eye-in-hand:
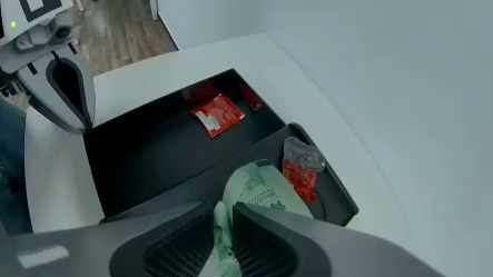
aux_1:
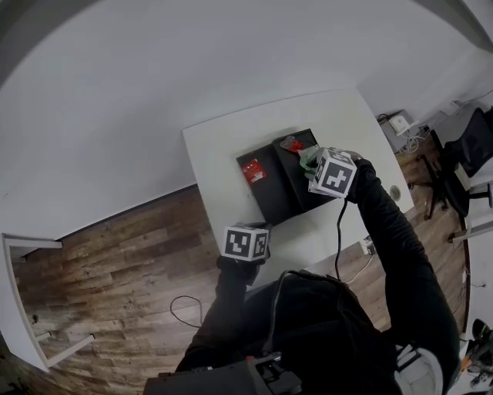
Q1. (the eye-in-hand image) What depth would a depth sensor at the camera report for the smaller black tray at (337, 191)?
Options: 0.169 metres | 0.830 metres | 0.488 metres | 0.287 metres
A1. 0.169 metres

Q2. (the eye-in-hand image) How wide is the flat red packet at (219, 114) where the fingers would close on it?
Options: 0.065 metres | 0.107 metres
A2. 0.065 metres

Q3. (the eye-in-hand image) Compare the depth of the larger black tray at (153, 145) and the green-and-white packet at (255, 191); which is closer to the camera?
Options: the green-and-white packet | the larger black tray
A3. the green-and-white packet

